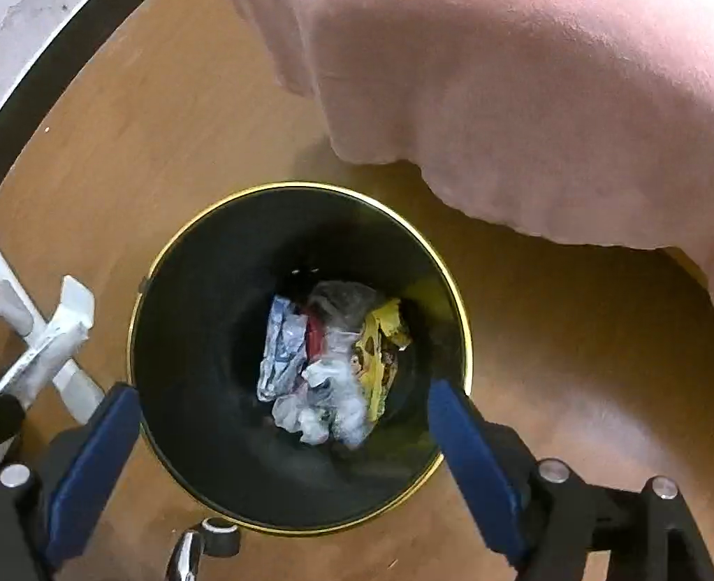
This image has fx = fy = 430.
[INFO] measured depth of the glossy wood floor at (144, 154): 57.6cm
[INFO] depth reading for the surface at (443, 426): 11.3cm
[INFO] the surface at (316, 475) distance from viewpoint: 37.7cm
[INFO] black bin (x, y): (214, 433)
